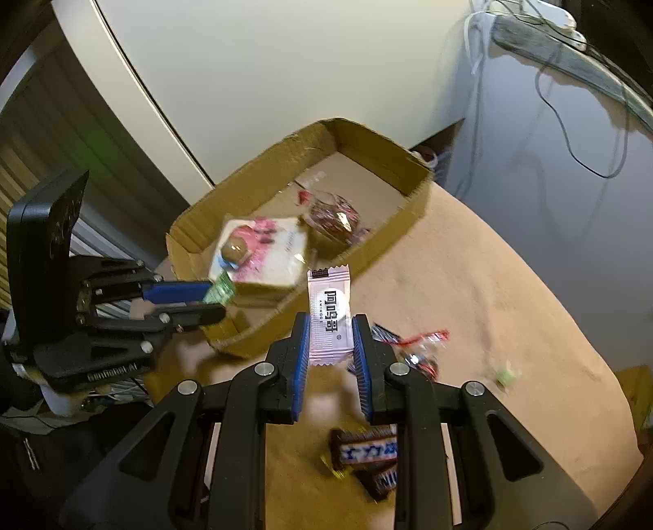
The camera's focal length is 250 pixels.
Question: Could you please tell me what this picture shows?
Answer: A black gripper holds a small white packet above a round tan surface with wrapped sweets and an open cardboard box on it.

Question: What distance is the spot at pixel (x=318, y=205) from the camera at in mm?
Answer: approx. 217 mm

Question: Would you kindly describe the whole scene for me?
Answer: Two black gripper jaws reach in from the bottom and hold a small white packet with dark lettering over a round tan surface. An open cardboard box with wrapped items inside sits behind it, and more wrapped sweets lie on the surface nearby. Another black mechanical arm is on the left, with pale panels in the background and cables at the upper right.

Question: I want the one farther from the camera, the point at (x=331, y=314) or the spot at pixel (x=326, y=154).
Answer: the spot at pixel (x=326, y=154)

Question: What's the depth of the spot at pixel (x=168, y=319) in this frame in mm?
Answer: approx. 131 mm

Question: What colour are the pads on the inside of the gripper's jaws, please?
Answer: Blue

